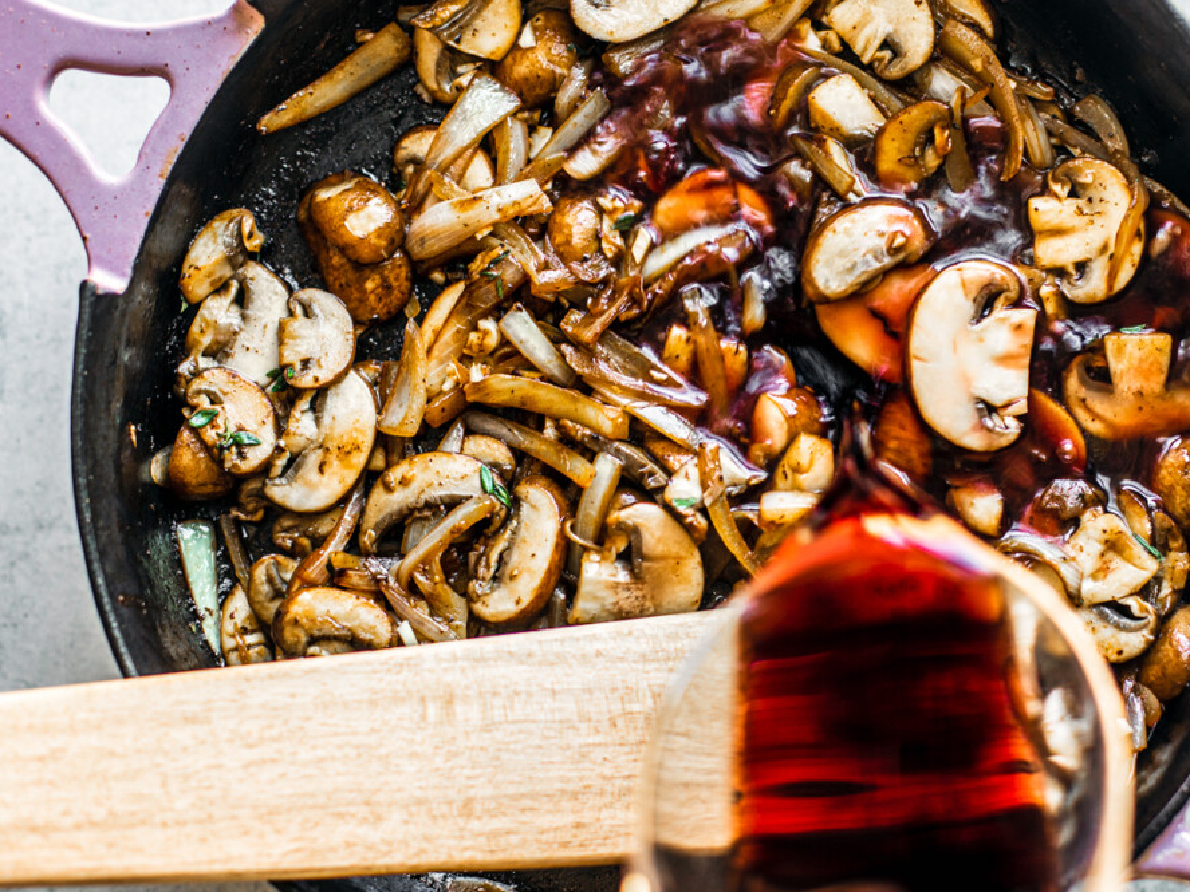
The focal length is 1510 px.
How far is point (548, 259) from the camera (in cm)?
35.2
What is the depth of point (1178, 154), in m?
0.36
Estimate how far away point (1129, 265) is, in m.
0.35
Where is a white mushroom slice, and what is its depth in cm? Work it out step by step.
Position in the image: (972, 354)
Endpoints: (970, 260), (972, 449)
Apparent size = √((972 - 970)² + (449 - 260)²) = 189 px
Real size ≈ 4.4 cm
Depth = focal length × real size / apparent size = 1510 × 4.4 / 189 = 35.2 cm
